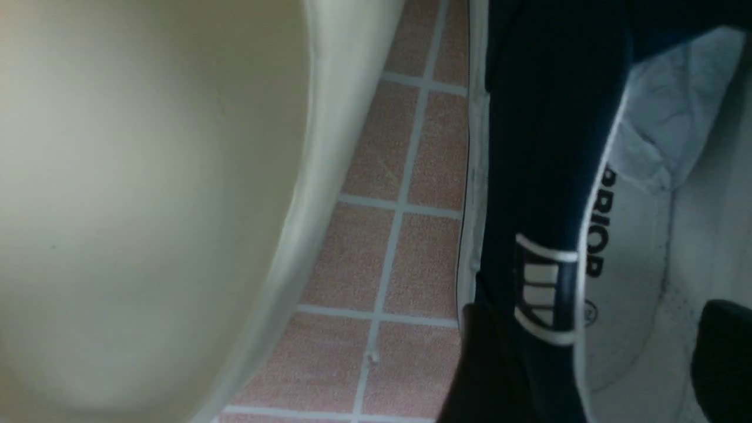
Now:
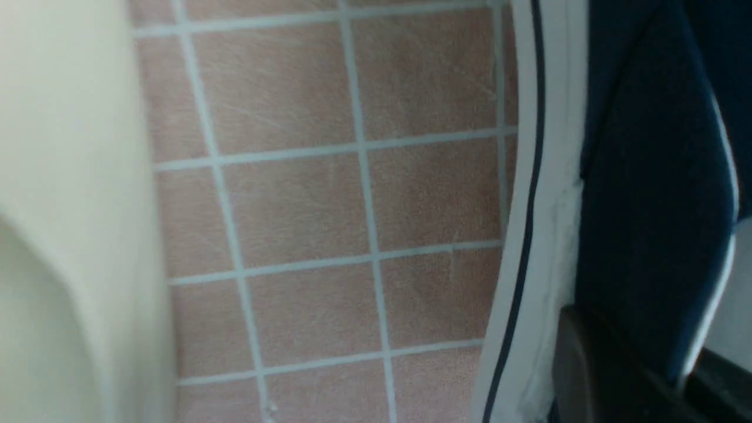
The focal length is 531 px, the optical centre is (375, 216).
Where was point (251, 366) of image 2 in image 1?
[370, 302]
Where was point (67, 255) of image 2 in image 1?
[325, 121]
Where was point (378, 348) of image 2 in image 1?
hidden
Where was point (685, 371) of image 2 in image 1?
on the gripper
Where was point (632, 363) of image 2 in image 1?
on the gripper
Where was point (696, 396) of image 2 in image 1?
on the gripper
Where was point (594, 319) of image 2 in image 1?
on the gripper
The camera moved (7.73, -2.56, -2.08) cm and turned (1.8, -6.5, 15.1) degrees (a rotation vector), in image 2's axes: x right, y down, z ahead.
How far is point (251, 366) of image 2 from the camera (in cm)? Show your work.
Match in image 1: (370, 302)
Lens distortion: small
Without the rotation = (370, 302) rotated by (-1.8, 6.5, -15.1) degrees = (455, 310)
Shift in x = 455 - 251 = 204 px
Pixels from centre = 455 - 375 = 80 px
Depth = (focal length · move right - pixels from centre · move ahead) / shift = (531 · 7.73 - 80 · (-2.08)) / 204 = (4104.63 - (-166.4)) / 204 = 4271.03 / 204 = 20.9 cm
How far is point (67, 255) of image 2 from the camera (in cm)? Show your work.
Match in image 1: (325, 121)
Lens distortion: small
Without the rotation = (325, 121) rotated by (-1.8, 6.5, -15.1) degrees = (364, 147)
Shift in x = 364 - 67 = 297 px
Pixels from centre = 364 - 375 = -11 px
Depth = (focal length · move right - pixels from centre · move ahead) / shift = (531 · 7.73 - (-11) · (-2.08)) / 297 = (4104.63 - 22.88) / 297 = 4081.75 / 297 = 13.7 cm
